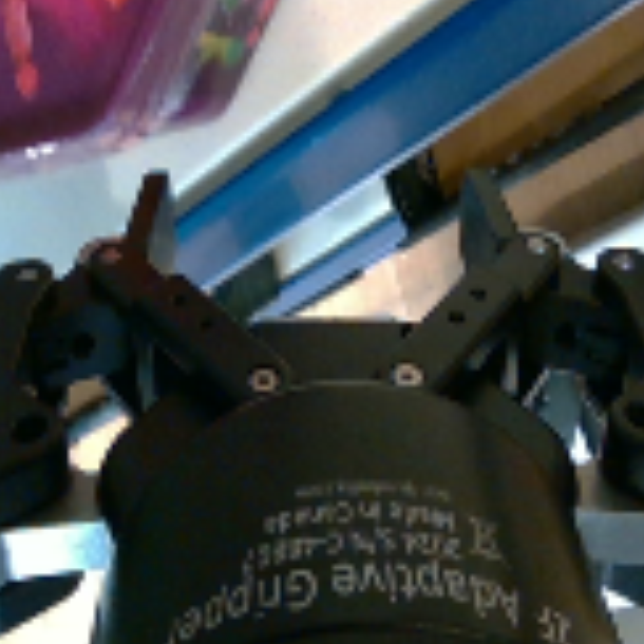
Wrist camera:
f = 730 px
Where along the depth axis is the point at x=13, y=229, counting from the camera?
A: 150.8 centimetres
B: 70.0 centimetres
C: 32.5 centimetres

C

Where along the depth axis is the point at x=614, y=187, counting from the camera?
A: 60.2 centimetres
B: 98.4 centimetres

B

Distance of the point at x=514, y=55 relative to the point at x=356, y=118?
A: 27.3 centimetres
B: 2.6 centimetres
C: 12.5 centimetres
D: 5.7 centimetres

D

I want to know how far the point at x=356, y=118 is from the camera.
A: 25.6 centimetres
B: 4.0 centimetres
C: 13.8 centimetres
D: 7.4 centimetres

A

